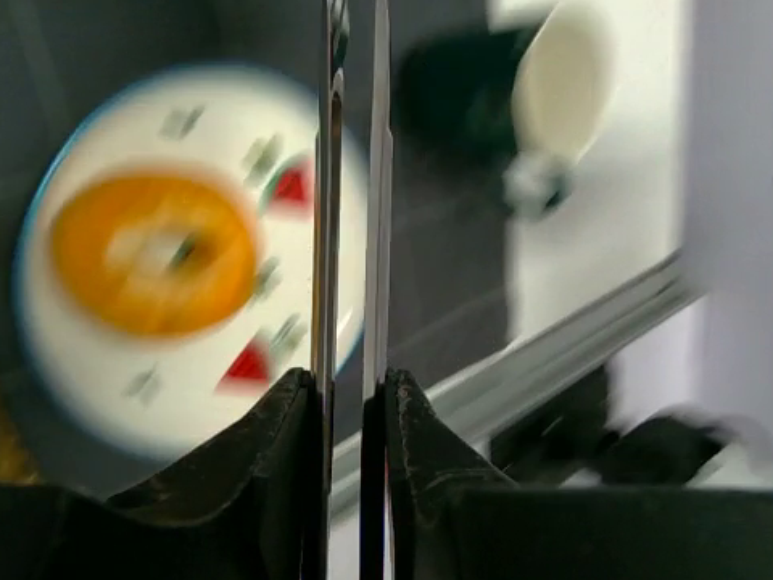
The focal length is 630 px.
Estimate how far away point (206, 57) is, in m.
0.32
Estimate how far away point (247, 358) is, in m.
0.38
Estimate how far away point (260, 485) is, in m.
0.08
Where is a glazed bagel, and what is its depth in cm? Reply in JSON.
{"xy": [153, 248], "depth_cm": 28.9}
